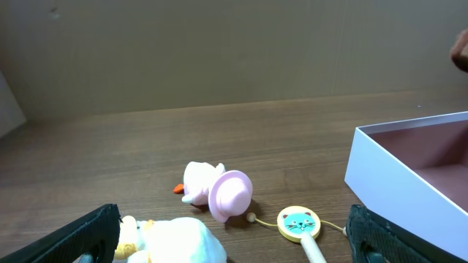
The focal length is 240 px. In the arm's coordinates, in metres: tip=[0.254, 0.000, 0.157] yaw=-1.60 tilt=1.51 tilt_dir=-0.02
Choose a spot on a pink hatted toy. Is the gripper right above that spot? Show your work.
Pink hatted toy: pixel (218, 188)
Where the gripper would land: below the picture
Gap right in the picture: about -0.027 m
Gap up in the picture: about 0.144 m
Picture right, in the arm's axes = (cos(yaw), sin(yaw)) = (cos(-1.60), sin(-1.60)) = (-0.029, -1.000)
Picture up, in the arm's axes = (-sin(yaw), cos(yaw)) = (1.000, -0.029)
Move = gap right * picture right + gap up * picture up = -0.027 * (-0.029, -1.000) + 0.144 * (1.000, -0.029) = (0.145, 0.023) m
Goal = tip + move = (0.254, 0.000) + (0.145, 0.023) = (0.399, 0.023) m
Length of the move = sqrt(0.145^2 + 0.023^2) = 0.147 m
Lined up (within 0.02 m)? 0.147 >= 0.02, so no
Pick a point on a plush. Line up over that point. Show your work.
Plush: pixel (178, 240)
Where the gripper would land: below the picture
Gap right in the picture: about -0.057 m
Gap up in the picture: about 0.067 m
Picture right, in the arm's axes = (cos(yaw), sin(yaw)) = (cos(-1.60), sin(-1.60)) = (-0.029, -1.000)
Picture up, in the arm's axes = (-sin(yaw), cos(yaw)) = (1.000, -0.029)
Move = gap right * picture right + gap up * picture up = -0.057 * (-0.029, -1.000) + 0.067 * (1.000, -0.029) = (0.069, 0.055) m
Goal = tip + move = (0.254, 0.000) + (0.069, 0.055) = (0.323, 0.055) m
Length of the move = sqrt(0.069^2 + 0.055^2) = 0.088 m
Lined up already (within 0.02 m)? 0.088 >= 0.02, so no
